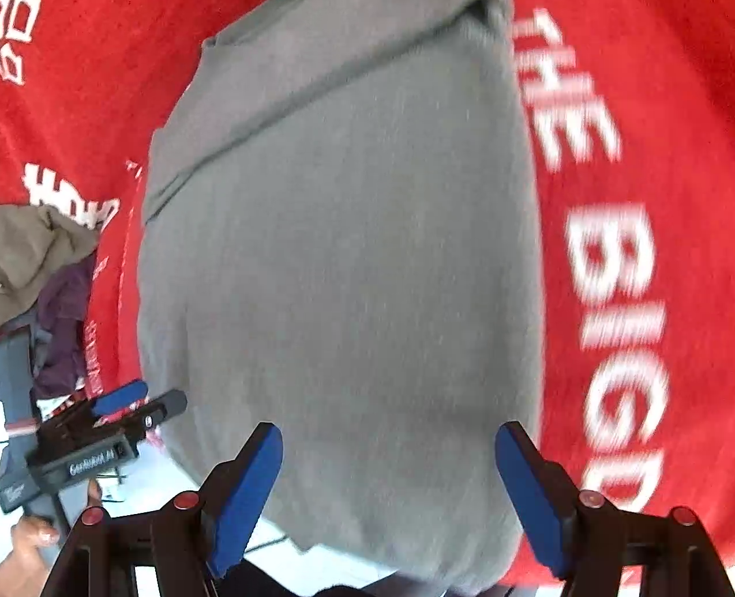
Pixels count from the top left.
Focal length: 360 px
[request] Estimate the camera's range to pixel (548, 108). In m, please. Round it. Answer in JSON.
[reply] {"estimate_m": 0.12}
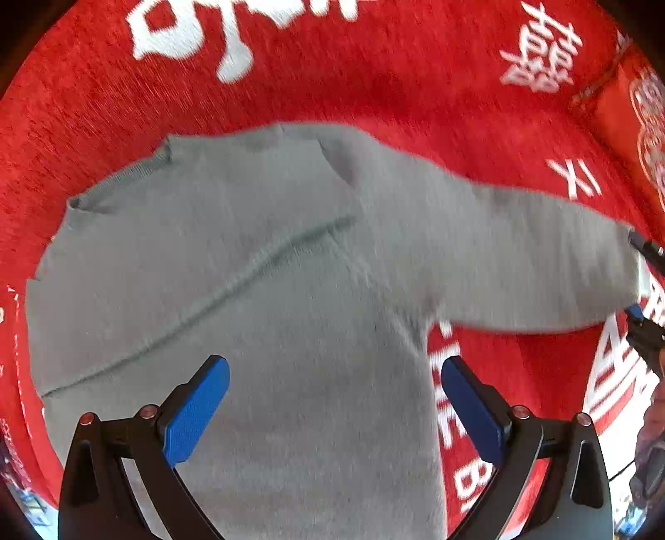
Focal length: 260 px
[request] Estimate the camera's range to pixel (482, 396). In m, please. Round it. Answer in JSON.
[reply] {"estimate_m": 0.08}
